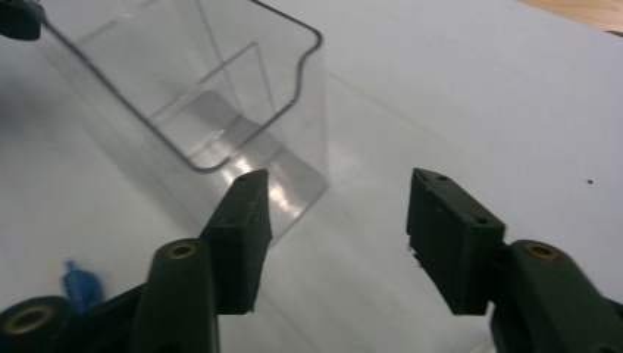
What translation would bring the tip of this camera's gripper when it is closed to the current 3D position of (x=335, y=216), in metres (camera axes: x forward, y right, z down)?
(0.071, 0.005, 0.017)

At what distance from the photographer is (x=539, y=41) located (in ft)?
0.786

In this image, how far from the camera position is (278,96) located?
0.236 meters

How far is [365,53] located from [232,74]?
0.105 meters

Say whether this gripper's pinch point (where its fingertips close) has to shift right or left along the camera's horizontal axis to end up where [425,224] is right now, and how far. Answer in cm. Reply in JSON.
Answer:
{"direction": "right", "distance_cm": 2.3}

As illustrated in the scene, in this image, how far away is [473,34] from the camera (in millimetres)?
250

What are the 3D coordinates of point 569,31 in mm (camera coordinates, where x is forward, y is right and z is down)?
(242, 197, -110)

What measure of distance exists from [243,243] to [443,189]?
0.053 metres

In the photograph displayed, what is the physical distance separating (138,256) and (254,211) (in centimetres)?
13.8

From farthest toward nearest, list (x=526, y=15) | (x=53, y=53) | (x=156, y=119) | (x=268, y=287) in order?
(x=53, y=53) → (x=526, y=15) → (x=156, y=119) → (x=268, y=287)

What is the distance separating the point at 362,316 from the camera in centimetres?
15.6

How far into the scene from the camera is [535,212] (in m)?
0.174

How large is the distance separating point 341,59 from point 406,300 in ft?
0.588

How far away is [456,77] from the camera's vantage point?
229 millimetres

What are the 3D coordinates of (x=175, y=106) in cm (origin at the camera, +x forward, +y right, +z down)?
(23.9, -10.2, -5.2)

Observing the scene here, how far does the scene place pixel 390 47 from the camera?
0.823 ft

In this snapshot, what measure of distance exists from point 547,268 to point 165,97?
0.255m

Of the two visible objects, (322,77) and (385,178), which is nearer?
(385,178)

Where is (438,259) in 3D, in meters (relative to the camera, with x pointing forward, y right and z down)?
(0.082, 0.033, 0.022)

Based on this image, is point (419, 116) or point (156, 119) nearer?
point (419, 116)

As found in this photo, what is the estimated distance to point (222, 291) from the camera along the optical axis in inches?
2.87

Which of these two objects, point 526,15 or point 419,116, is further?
point 526,15

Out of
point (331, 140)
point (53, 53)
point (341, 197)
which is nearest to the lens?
point (341, 197)

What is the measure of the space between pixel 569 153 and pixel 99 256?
0.935 feet

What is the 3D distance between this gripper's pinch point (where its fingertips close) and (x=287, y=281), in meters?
0.077

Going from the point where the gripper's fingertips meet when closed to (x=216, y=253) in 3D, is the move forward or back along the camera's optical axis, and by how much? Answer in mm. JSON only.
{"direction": "back", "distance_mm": 41}

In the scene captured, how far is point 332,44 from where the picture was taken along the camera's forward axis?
0.259 meters
